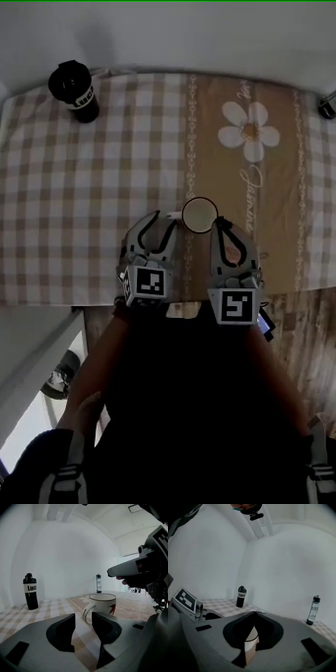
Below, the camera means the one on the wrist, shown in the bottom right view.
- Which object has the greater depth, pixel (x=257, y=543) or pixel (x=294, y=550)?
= pixel (x=257, y=543)
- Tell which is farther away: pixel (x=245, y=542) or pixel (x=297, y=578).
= pixel (x=245, y=542)
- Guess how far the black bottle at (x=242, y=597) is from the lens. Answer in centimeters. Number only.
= 48.1
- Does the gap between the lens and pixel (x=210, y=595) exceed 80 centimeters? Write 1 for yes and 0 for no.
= 0
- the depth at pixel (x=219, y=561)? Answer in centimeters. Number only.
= 51.2
